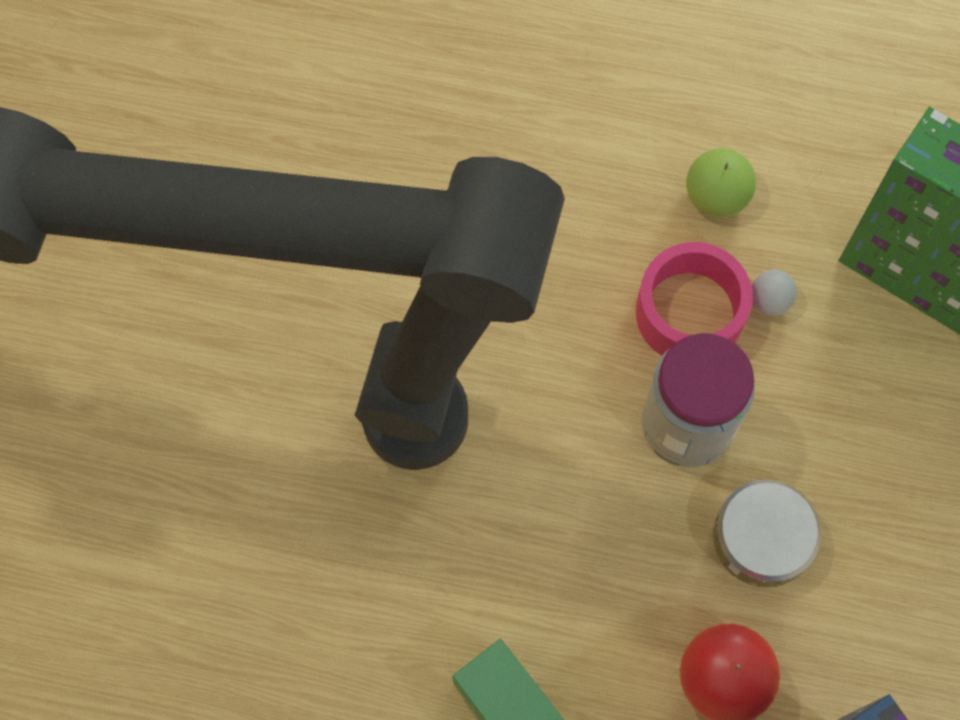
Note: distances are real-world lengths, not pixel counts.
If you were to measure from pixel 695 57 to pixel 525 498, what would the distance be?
45.3cm

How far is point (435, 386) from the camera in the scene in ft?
3.702

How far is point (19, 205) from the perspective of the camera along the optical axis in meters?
0.931

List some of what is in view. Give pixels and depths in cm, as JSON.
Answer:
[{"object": "can", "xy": [767, 533], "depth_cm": 124.3}]

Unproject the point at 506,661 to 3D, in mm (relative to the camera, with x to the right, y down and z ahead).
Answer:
(21, 236, 1197)

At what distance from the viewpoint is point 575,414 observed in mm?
1314

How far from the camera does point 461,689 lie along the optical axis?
119.7 centimetres

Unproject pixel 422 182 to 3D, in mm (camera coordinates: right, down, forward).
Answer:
(-52, -161, 1388)

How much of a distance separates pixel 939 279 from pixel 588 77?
1.226 feet

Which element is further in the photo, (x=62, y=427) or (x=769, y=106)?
(x=769, y=106)

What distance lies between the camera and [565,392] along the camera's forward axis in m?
1.321

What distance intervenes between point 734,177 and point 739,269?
3.29 inches

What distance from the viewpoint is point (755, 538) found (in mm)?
1242

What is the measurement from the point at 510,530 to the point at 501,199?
46.8 centimetres

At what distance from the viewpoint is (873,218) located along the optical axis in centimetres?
125.8

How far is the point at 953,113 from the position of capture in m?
1.405

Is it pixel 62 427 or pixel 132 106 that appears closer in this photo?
pixel 62 427
